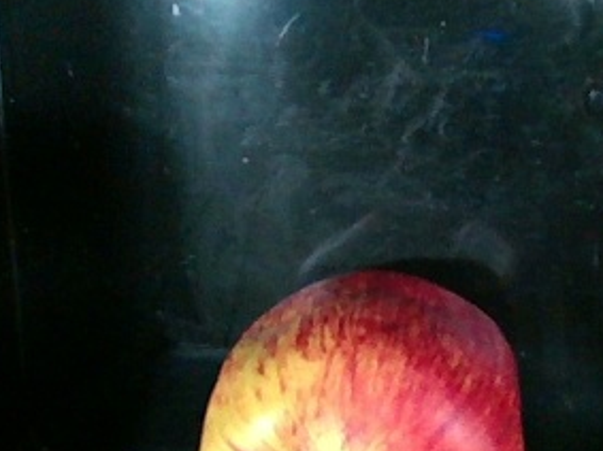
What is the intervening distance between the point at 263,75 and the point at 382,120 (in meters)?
0.030

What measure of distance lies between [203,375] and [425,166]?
0.083 m

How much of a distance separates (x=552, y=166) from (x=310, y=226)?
61mm

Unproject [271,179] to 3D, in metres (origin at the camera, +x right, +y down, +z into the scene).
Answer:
(-0.007, -0.011, 0.207)

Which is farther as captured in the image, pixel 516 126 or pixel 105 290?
pixel 105 290

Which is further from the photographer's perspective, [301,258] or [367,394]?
[301,258]

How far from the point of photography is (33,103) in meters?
0.218

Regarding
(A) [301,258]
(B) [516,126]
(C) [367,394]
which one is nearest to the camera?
(C) [367,394]

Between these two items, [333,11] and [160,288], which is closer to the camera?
[333,11]

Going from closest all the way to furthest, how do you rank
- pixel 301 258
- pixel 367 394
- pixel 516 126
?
pixel 367 394 < pixel 516 126 < pixel 301 258

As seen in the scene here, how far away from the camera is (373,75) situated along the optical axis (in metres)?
0.195

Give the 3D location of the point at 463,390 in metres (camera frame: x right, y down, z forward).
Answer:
(0.030, 0.030, 0.148)

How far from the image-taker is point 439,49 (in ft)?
0.620

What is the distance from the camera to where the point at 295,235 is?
209 mm

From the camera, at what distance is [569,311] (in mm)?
196

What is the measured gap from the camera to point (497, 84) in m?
0.187

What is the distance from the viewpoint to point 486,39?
0.186 metres

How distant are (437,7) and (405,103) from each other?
2.3 centimetres

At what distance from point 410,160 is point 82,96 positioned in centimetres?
8.2

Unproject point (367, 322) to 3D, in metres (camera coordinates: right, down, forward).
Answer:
(0.013, 0.018, 0.157)

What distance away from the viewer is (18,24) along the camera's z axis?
21.3cm

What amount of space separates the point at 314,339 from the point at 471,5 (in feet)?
0.280

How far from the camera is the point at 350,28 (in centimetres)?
19.3
